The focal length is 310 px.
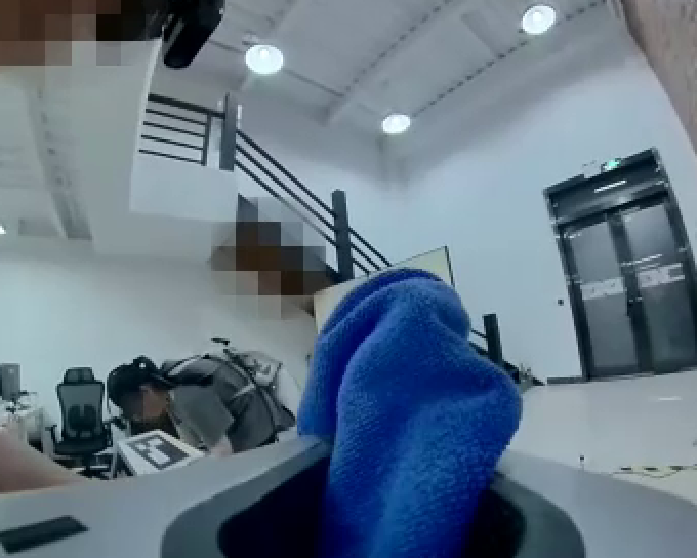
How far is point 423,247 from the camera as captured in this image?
253.48 inches

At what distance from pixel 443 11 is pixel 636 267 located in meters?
5.068

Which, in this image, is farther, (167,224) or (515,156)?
(515,156)

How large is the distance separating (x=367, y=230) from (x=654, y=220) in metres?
5.058

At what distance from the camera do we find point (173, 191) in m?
2.905

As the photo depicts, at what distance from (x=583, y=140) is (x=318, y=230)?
14.794ft

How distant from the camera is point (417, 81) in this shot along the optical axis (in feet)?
18.309

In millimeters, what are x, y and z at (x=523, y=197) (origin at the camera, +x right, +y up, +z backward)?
(3051, 1448, -4838)

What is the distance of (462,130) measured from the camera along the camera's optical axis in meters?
5.758

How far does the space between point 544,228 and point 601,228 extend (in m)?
0.940

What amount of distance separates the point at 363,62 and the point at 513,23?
281.7 centimetres

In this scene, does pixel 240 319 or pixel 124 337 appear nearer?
pixel 124 337

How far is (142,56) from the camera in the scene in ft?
3.938

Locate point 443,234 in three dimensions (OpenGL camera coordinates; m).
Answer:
(1.934, 0.910, -6.078)

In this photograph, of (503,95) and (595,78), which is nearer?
(595,78)

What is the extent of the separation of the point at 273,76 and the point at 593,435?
7204 millimetres

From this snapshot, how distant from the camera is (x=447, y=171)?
19.851ft

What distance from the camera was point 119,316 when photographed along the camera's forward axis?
3465mm

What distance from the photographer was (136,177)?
2672 millimetres

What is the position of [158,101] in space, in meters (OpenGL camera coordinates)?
(-2.192, 2.012, -3.017)

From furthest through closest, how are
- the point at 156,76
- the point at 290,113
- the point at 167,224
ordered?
the point at 290,113 → the point at 156,76 → the point at 167,224

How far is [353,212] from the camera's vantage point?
20.217 ft

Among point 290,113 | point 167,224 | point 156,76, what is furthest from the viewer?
point 290,113
